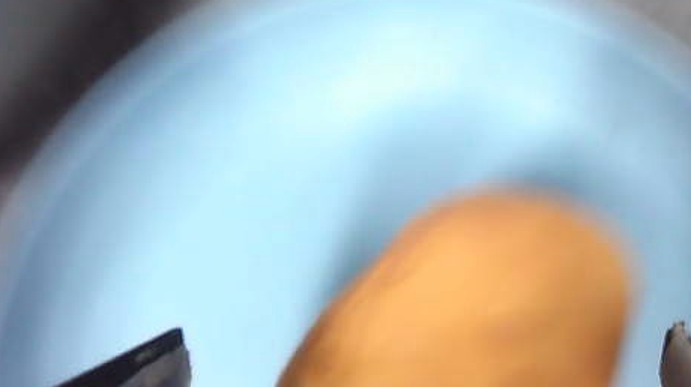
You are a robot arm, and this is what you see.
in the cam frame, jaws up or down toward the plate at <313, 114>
Up

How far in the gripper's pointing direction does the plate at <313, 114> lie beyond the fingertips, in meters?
0.064 m

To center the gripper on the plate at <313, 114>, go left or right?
Left

